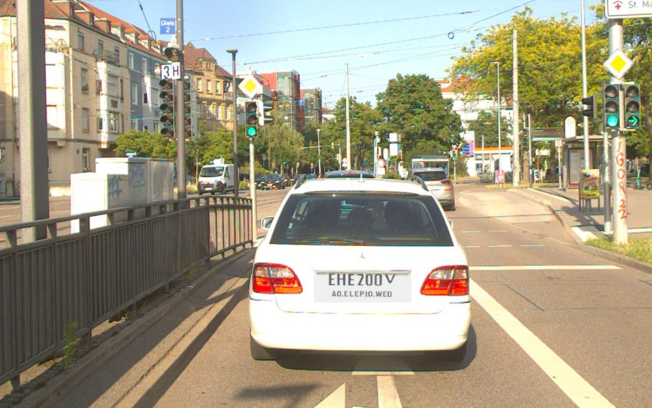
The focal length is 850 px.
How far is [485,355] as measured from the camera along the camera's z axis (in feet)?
22.3

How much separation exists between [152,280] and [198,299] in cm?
102

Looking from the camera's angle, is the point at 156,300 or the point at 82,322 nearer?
the point at 82,322

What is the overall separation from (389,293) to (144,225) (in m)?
3.25

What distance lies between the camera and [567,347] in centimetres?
768

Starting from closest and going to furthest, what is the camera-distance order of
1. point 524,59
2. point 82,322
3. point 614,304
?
point 82,322, point 614,304, point 524,59

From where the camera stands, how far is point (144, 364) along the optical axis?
6466mm

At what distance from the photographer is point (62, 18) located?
73.8 m

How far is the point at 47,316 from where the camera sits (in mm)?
5700

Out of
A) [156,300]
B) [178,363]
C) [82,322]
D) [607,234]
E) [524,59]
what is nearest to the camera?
[82,322]

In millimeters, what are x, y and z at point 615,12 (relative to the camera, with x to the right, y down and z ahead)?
(5546, -3499, 15941)

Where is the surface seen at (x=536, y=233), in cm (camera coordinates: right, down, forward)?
(520, 69, 2078)

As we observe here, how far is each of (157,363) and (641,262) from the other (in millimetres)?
9546

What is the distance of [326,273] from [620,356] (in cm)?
289

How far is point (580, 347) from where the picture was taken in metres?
7.66

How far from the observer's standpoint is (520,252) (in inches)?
644

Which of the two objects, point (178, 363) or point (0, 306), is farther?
point (178, 363)

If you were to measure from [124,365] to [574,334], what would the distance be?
4.28 metres

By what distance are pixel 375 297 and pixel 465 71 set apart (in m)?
65.0

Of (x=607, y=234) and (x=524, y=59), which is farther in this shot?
(x=524, y=59)

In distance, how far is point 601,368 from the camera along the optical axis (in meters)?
6.87

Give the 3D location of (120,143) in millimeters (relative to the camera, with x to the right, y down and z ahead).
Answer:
(-18591, -5291, 78092)

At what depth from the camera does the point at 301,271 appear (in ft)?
19.6
